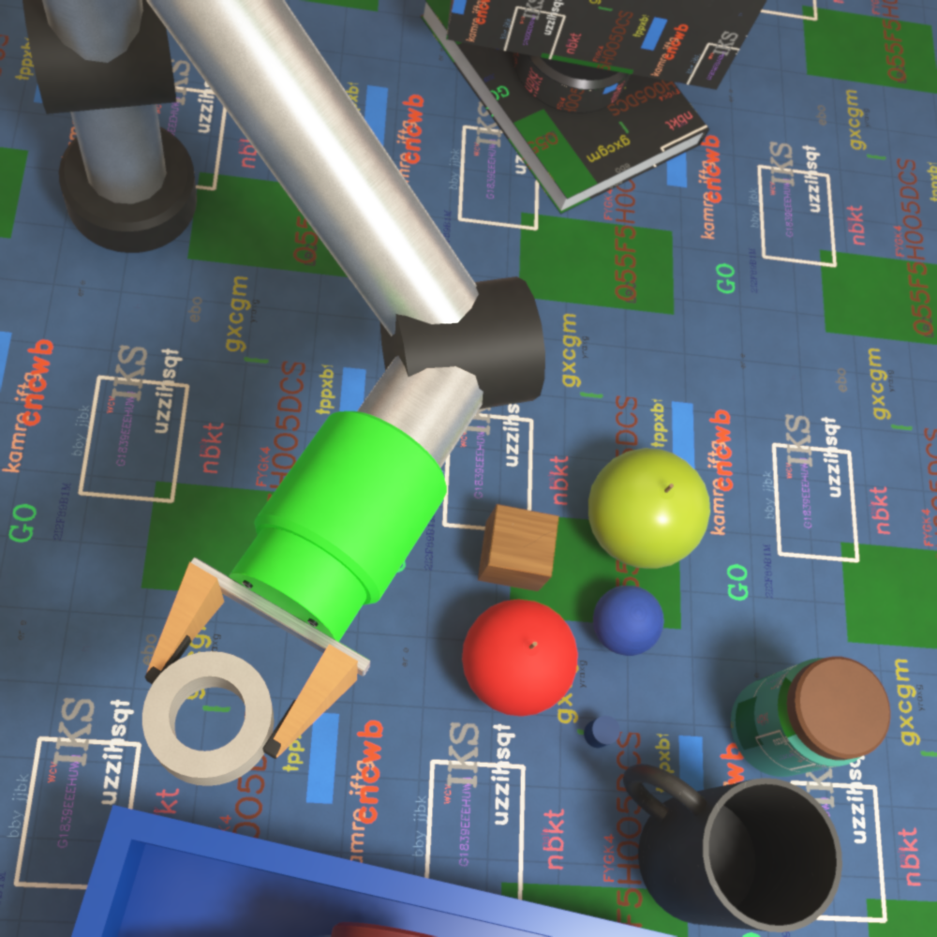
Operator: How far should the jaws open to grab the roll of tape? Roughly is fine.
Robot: The width of the roll of tape is 2 inches.
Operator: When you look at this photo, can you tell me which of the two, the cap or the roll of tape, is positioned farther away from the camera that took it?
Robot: Comparing the cap with the roll of tape, the object at greater depth is the cap.
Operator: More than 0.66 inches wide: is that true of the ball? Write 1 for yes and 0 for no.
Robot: 1
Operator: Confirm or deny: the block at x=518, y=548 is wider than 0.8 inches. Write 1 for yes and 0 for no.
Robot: 1
